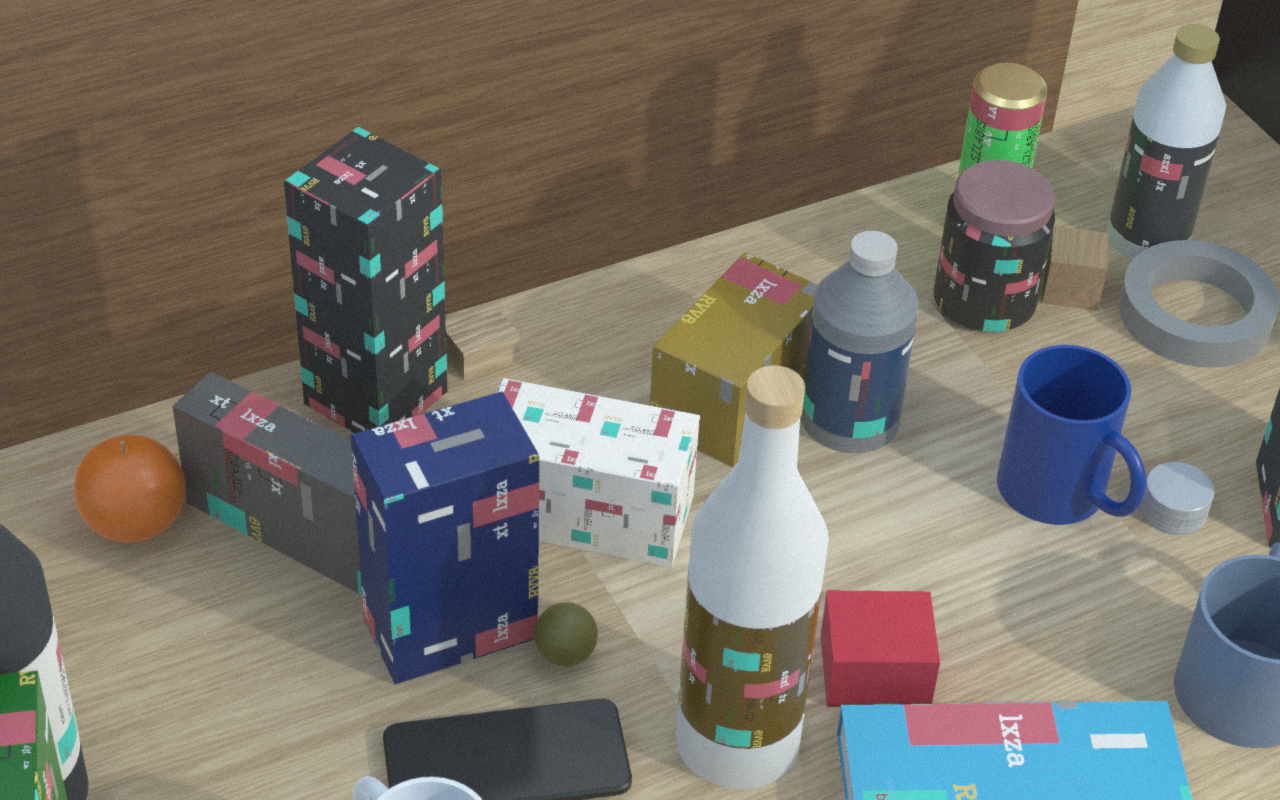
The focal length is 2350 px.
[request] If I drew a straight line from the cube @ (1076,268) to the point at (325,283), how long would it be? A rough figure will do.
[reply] 0.5 metres
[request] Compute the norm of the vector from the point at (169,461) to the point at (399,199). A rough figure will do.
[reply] 0.2 metres
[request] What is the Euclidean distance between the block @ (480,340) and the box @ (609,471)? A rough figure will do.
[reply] 0.2 metres
